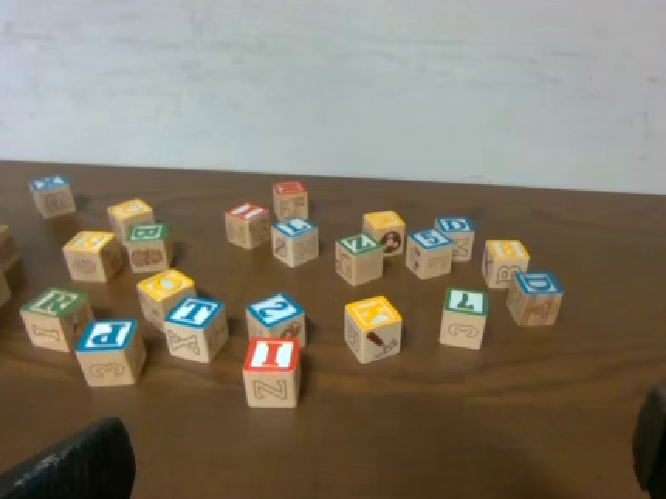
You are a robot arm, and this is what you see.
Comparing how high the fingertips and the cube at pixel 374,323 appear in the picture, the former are lower.
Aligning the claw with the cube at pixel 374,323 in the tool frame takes 0.4 cm left and 9.3 cm down.
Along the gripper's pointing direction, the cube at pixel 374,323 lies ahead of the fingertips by 21.5 cm.
